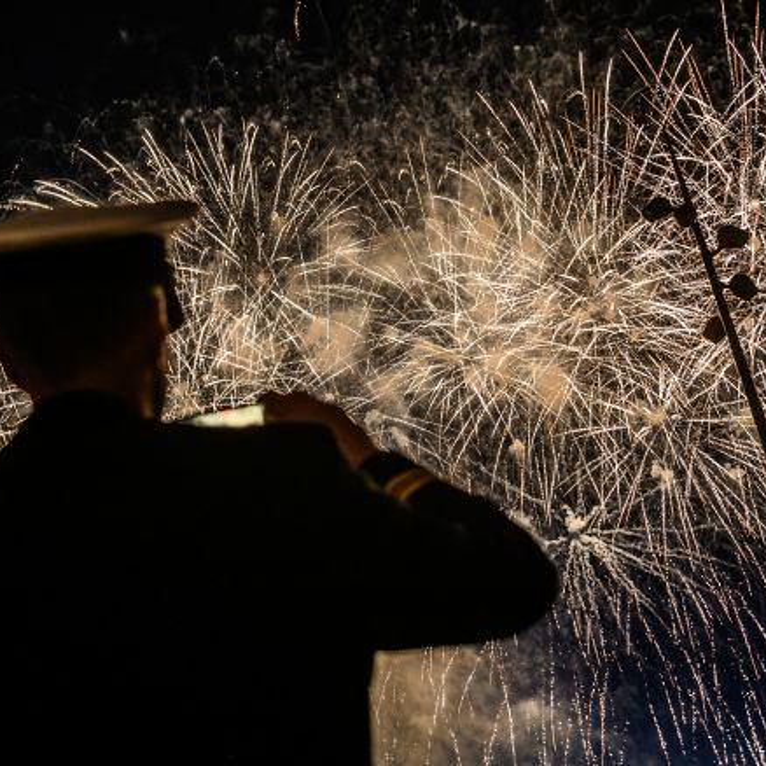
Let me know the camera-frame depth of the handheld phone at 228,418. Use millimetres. 952
